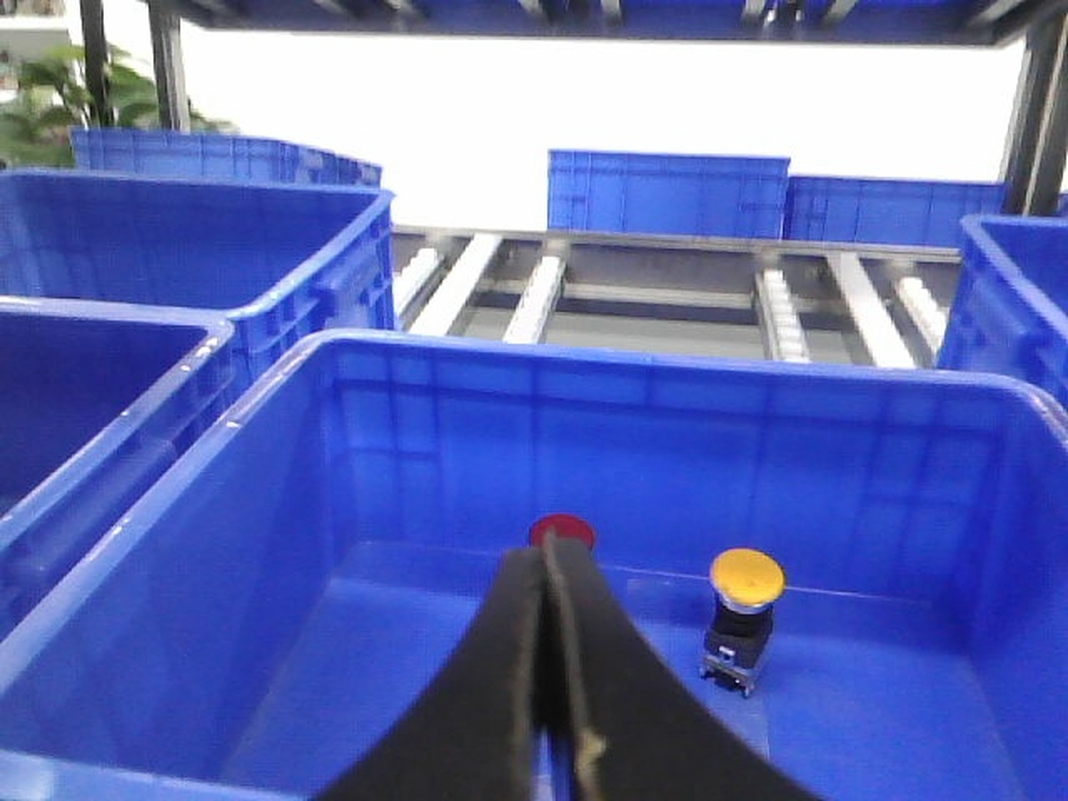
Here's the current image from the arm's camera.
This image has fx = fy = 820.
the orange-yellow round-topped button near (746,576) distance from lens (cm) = 44.3
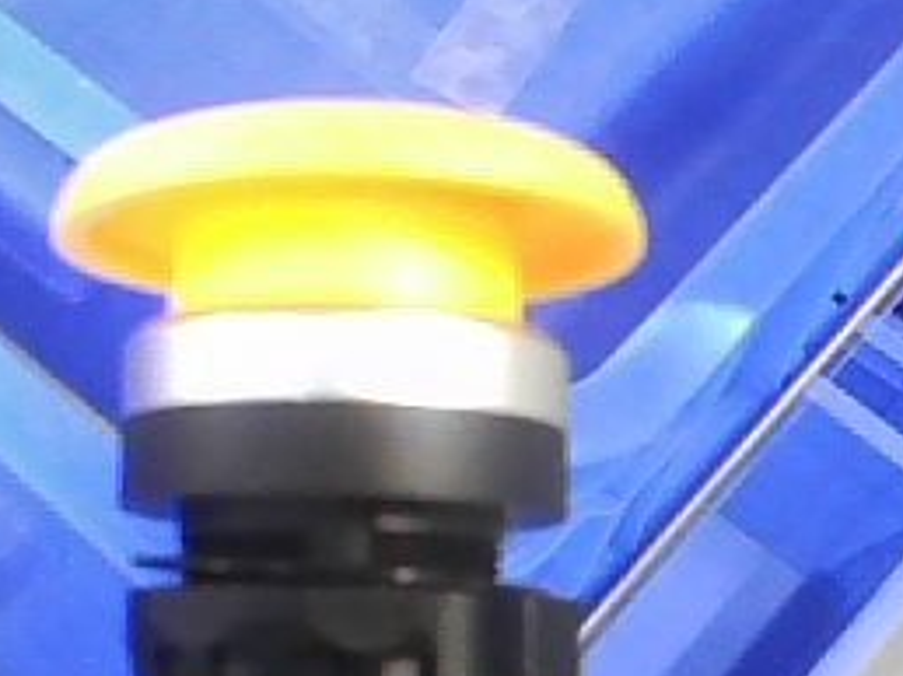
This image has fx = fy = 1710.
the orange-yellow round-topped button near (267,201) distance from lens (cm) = 9.2
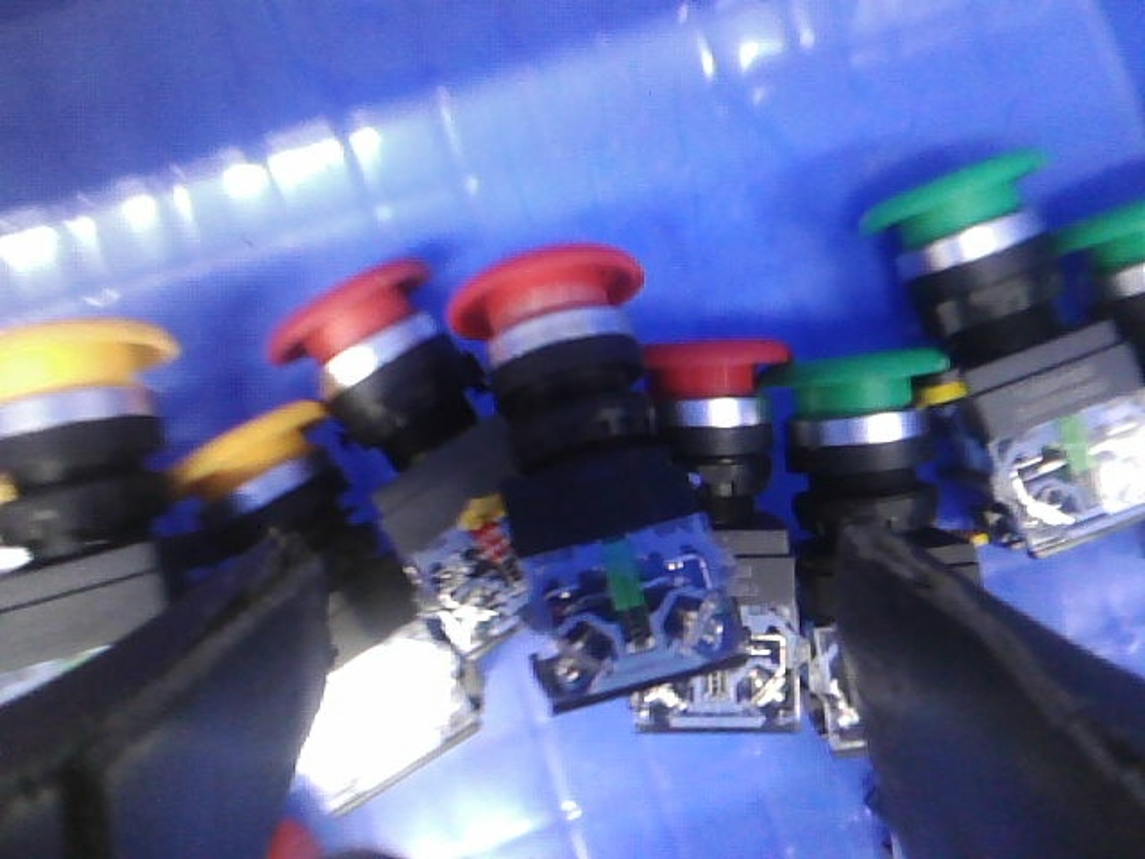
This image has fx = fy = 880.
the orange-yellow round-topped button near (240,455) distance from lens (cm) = 17.1
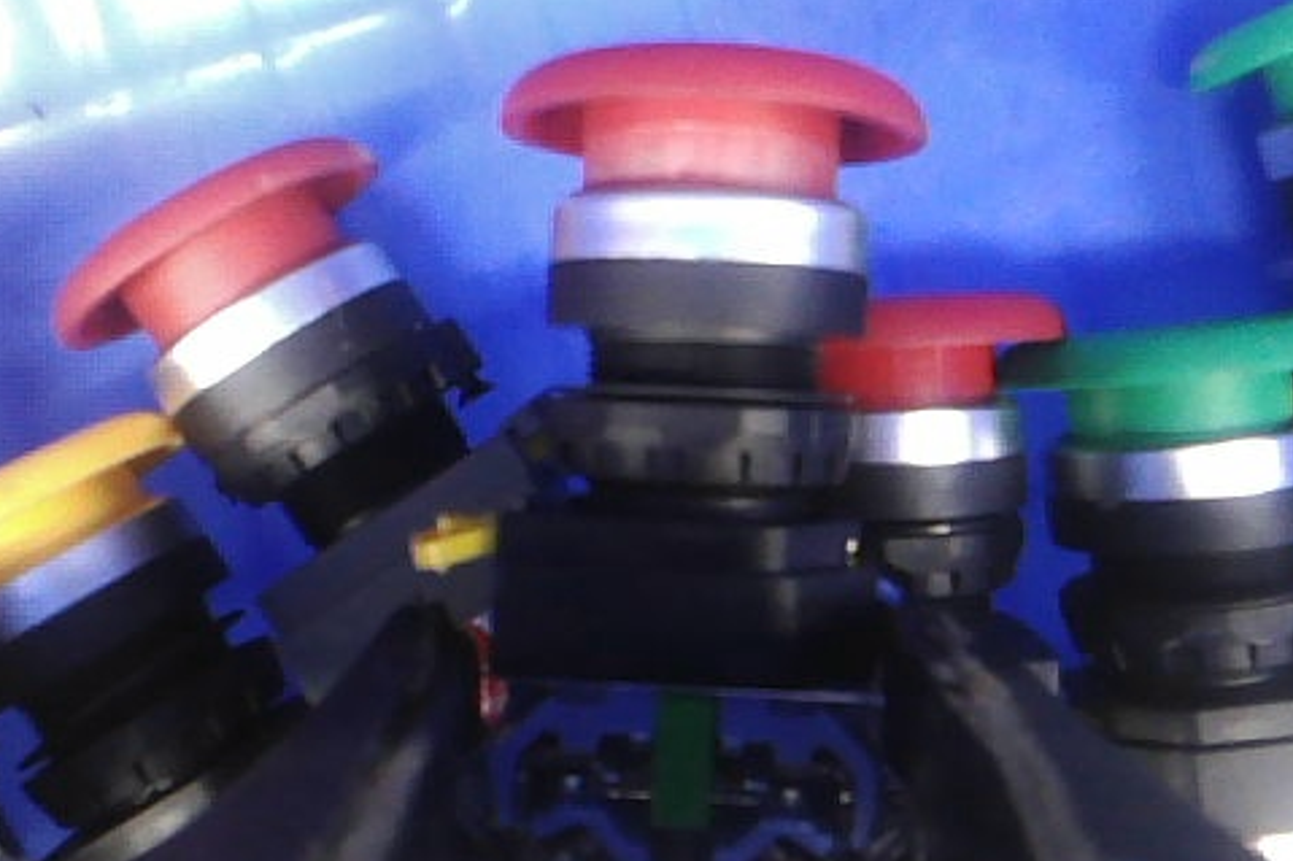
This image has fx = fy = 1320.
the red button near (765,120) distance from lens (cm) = 11.2
